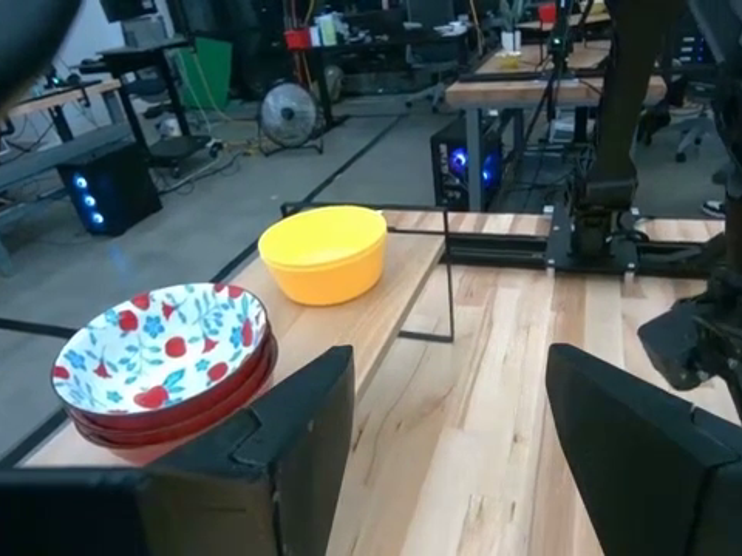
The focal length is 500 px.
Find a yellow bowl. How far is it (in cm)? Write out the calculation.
Location: (339, 277)
Opposite edges: (266, 266), (383, 247)
Span in pixels = sqrt((383 - 266)^2 + (266 - 247)^2) = 119 px
Actual span ≈ 10.3 cm
Depth = focal length * actual span / span in pixels = 500 * 10.3 / 119 = 43.3 cm
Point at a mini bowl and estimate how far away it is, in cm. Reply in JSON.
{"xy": [147, 362], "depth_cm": 33.4}
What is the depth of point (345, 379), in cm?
9.2
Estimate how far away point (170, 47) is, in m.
3.74
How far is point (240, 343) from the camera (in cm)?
33.6
